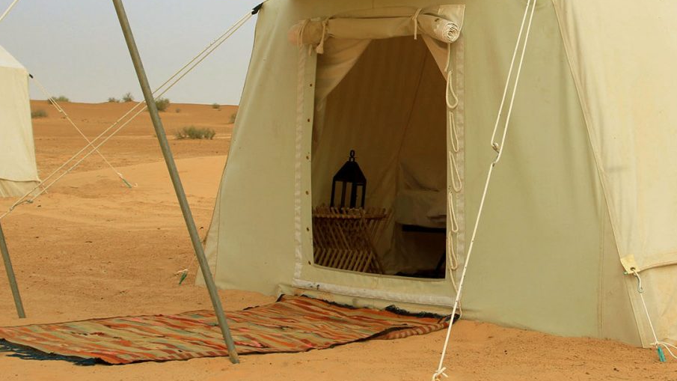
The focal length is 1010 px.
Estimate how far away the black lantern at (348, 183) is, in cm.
709.8
